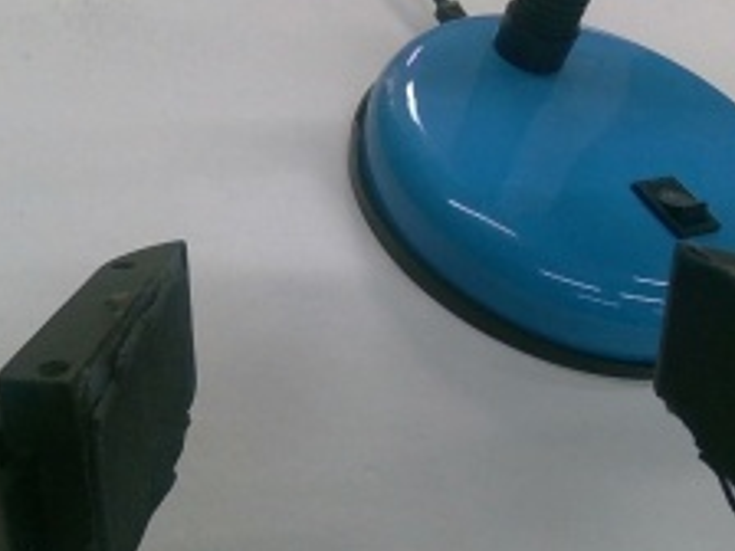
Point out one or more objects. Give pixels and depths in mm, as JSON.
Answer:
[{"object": "black switch", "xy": [674, 201], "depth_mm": 191}]

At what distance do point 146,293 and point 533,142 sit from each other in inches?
5.66

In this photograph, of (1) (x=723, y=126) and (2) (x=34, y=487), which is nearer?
(2) (x=34, y=487)

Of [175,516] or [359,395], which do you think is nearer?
[175,516]

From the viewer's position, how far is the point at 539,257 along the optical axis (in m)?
0.175

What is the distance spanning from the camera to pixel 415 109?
0.201 metres

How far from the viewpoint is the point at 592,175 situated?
19.6 cm

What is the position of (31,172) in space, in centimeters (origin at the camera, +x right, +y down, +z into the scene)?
(-9.0, -2.8, 18.8)

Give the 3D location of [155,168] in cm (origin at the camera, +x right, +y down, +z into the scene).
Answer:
(-5.9, -3.0, 19.8)

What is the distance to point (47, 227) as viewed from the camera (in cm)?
17.6

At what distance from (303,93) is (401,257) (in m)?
0.077

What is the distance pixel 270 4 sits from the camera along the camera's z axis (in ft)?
0.883

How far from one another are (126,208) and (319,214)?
5.2cm

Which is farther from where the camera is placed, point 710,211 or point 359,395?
point 710,211

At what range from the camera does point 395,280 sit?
0.619 ft

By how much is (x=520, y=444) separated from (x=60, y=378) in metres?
0.120

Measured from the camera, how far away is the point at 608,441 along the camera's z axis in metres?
0.169

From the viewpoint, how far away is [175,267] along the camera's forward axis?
91 millimetres
